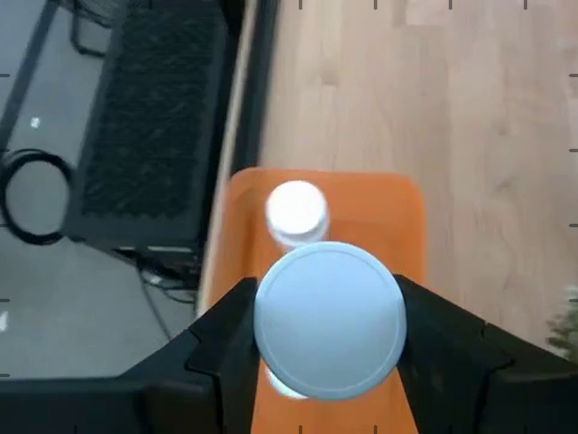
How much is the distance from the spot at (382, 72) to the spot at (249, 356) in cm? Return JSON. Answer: {"result_cm": 32.5}
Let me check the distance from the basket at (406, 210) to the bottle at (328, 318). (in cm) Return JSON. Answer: {"result_cm": 19.6}
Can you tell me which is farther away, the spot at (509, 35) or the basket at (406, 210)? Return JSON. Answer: {"result": "spot at (509, 35)"}
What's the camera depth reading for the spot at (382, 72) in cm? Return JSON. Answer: {"result_cm": 35.1}
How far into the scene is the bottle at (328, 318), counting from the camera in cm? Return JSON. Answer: {"result_cm": 8.9}
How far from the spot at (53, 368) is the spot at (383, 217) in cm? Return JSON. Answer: {"result_cm": 116.8}
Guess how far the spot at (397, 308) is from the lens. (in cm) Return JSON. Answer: {"result_cm": 9.0}
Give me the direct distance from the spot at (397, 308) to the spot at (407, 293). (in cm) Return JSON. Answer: {"result_cm": 0.5}
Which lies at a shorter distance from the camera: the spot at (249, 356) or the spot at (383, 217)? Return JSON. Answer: {"result": "spot at (249, 356)"}
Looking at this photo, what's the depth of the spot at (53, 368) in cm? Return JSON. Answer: {"result_cm": 108.8}
